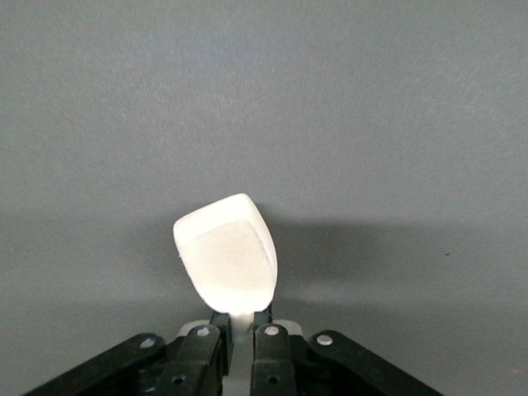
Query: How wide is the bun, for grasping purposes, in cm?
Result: ~3.8 centimetres
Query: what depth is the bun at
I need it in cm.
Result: ~13.6 centimetres
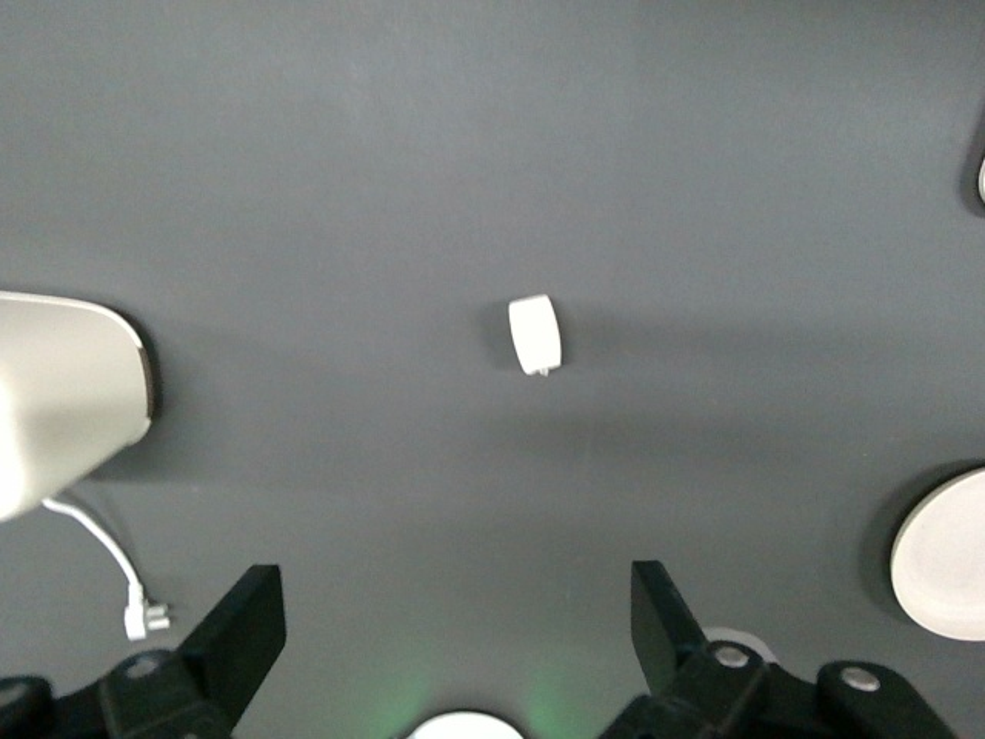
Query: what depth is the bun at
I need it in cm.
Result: ~49.5 centimetres
